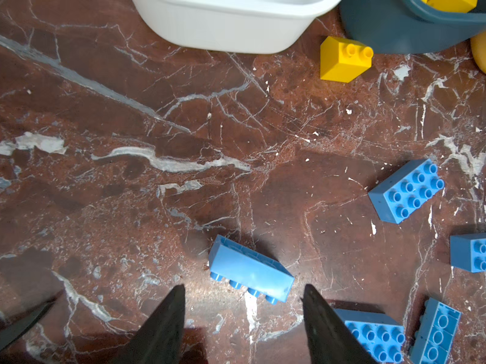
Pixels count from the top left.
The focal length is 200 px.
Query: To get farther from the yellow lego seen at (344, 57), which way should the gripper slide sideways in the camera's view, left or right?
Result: left
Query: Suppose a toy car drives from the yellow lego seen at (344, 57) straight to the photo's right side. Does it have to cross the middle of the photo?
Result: no
